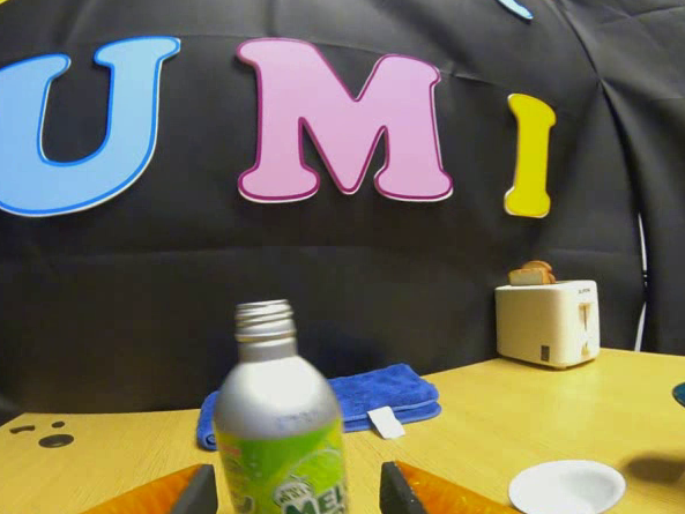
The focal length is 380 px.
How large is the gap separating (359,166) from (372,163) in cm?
2.5

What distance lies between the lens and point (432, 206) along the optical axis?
0.605m

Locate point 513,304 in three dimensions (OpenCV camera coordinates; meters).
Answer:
(0.339, 0.095, 0.669)

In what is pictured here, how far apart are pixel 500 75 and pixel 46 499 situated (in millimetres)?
1058

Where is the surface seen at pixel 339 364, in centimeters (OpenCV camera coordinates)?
(-0.3, 19.2, 56.1)

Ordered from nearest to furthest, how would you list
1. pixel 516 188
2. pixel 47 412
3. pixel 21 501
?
pixel 21 501, pixel 47 412, pixel 516 188

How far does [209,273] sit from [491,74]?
0.709 metres

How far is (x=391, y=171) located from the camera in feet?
1.837

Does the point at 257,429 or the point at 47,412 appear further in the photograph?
the point at 47,412

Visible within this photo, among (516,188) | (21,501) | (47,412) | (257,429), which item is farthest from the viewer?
(516,188)

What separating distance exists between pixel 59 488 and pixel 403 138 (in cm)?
70.5

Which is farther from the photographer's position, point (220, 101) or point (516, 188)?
point (516, 188)

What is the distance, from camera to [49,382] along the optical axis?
1.318ft

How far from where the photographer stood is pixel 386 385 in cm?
51.2

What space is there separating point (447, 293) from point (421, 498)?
56.1 cm

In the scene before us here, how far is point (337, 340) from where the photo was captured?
55.8 cm

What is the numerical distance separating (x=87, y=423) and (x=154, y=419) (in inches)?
4.43

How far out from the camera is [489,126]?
0.653 metres

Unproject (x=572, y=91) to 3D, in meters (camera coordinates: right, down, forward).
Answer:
(0.612, -0.509, 0.741)

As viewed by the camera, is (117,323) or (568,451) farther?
(117,323)

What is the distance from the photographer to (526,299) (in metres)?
0.637

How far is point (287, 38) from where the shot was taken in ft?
1.643

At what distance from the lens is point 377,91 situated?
549mm
